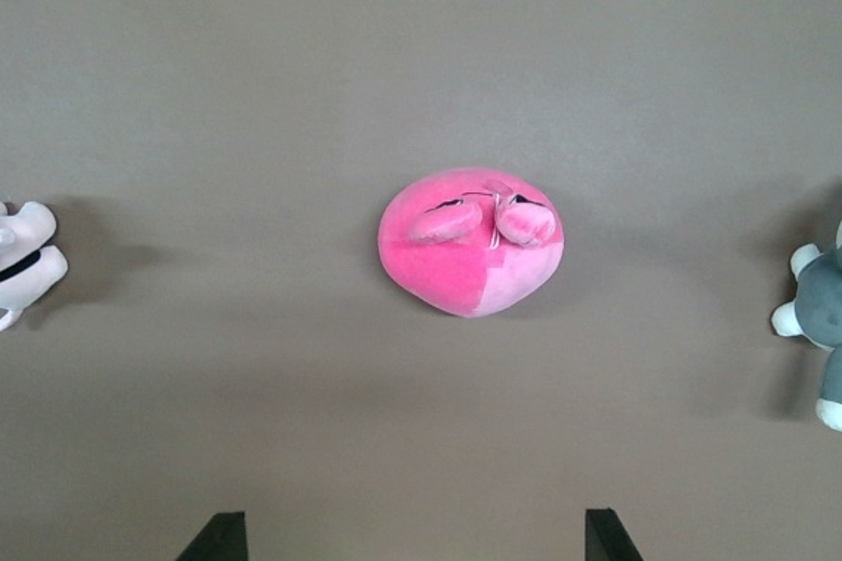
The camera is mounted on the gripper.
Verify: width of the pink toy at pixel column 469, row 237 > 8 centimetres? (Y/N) Y
